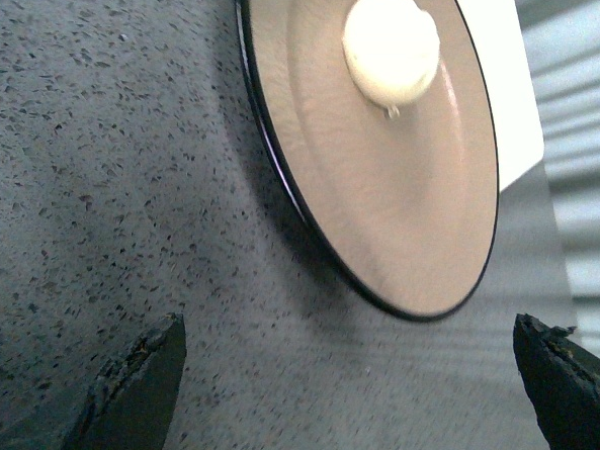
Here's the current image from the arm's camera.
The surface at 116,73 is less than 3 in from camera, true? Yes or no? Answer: No.
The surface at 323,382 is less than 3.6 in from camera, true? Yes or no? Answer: No.
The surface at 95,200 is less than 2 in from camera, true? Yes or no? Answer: No.
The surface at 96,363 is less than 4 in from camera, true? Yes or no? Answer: No.
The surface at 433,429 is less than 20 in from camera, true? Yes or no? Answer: Yes.
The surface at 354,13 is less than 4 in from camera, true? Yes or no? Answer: No.
